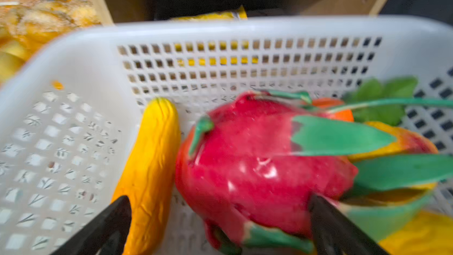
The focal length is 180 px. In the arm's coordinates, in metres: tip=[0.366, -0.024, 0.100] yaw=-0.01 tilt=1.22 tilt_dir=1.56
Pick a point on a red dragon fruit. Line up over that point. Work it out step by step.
Red dragon fruit: at (252, 163)
Where the gripper would land: (219, 215)
Offset right in the image ≈ 0.018 m
Offset up in the image ≈ 0.018 m
Image right, in the arm's axes = (cos(yaw), sin(yaw)) = (cos(-0.01), sin(-0.01)) = (1.000, -0.010)
Image up, in the arm's axes = (-sin(yaw), cos(yaw)) = (0.010, 1.000)
Move = offset right × image right + offset up × image up = 0.018 × (1.000, -0.010) + 0.018 × (0.010, 1.000) = (0.018, 0.018) m
New position = tip + move = (0.366, -0.024) + (0.018, 0.018) = (0.384, -0.006) m
Distance to move = √(0.018² + 0.018²) = 0.025 m
Lined up already (within 0.02 m)? 0.025 ≥ 0.02, so no
